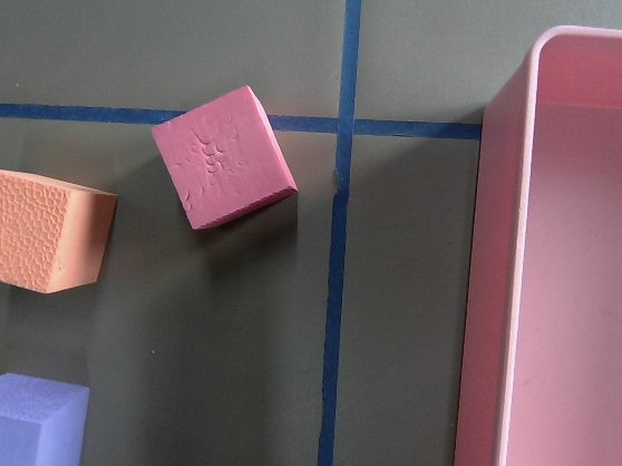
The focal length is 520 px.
> Which is nearer to the camera, would you say: the spot at pixel 555,186 or the spot at pixel 514,331?
The spot at pixel 514,331
> What's the distance to the spot at pixel 446,174 from the camera position?
33.4 cm
> Depth estimate for the spot at pixel 424,445, please.
34.0 cm
> The spot at pixel 8,312 is further than the spot at pixel 164,125 by how much?
6.8 cm
> What's the camera's distance to the spot at pixel 165,340?
34.6 cm
> Based on this photo, what's the distance between the spot at pixel 165,340 and the spot at pixel 555,186?
27.3 cm
